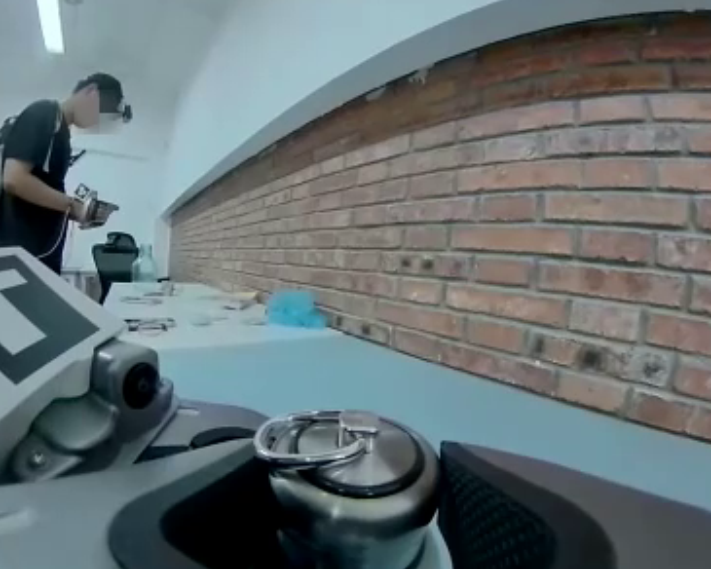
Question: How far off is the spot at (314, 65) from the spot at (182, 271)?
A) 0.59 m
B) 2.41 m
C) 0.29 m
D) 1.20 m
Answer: B

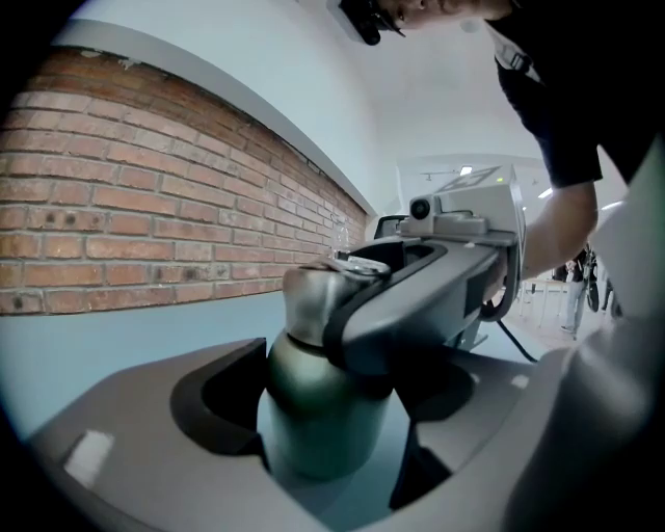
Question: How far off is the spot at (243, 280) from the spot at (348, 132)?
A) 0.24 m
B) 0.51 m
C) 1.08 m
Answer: C

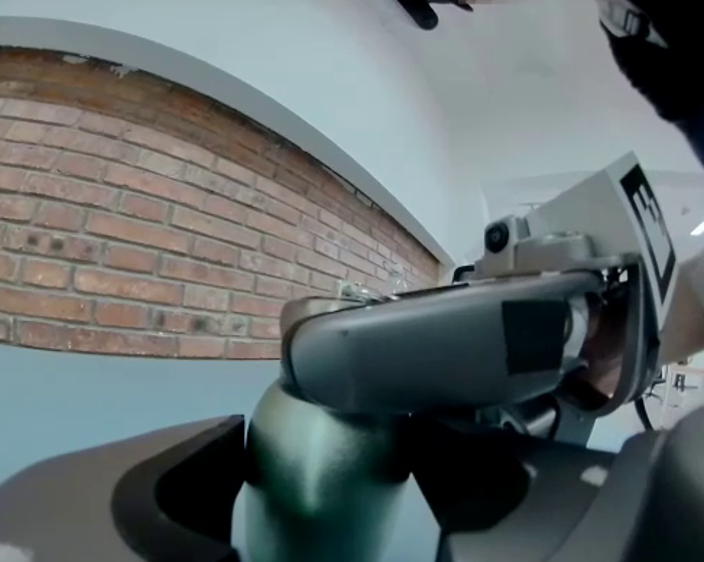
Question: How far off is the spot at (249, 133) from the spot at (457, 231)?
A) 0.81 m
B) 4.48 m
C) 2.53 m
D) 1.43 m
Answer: D

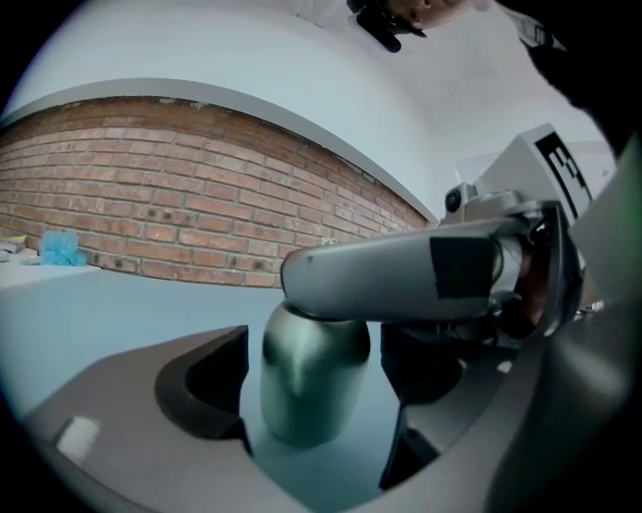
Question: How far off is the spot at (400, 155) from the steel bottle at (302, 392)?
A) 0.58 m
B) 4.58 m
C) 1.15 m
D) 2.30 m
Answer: C

